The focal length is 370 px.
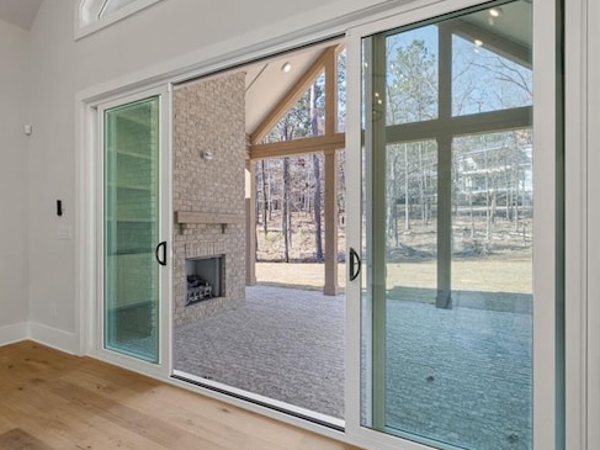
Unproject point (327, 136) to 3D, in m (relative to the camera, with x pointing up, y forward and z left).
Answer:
(1.62, 6.85, -0.47)

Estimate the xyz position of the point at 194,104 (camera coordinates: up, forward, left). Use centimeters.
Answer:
(160, 478, 142)

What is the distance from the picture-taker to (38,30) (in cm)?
355

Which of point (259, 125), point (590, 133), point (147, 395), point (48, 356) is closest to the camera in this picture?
point (590, 133)

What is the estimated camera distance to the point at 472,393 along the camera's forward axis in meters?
1.80

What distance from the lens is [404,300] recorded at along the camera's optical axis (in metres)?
1.94

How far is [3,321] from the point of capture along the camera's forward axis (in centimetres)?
332

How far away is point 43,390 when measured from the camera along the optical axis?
2.41m

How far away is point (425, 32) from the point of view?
1.92 meters

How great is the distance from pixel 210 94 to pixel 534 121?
14.3 ft

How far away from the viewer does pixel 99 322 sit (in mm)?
3076

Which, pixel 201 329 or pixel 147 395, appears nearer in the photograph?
pixel 147 395

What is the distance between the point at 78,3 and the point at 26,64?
0.97 meters

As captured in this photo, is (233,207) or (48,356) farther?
(233,207)

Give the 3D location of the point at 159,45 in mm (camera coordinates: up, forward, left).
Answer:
(1367, 2731, 1074)

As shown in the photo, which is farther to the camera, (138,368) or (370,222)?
(138,368)

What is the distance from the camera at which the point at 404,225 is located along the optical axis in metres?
1.92

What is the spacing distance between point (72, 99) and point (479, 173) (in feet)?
11.2

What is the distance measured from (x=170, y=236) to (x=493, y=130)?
2.16 meters

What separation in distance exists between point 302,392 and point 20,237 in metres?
3.21

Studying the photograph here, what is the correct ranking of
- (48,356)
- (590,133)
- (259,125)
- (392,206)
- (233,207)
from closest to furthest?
(590,133)
(392,206)
(48,356)
(233,207)
(259,125)

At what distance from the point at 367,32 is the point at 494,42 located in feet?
1.97

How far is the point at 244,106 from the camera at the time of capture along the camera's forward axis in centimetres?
609
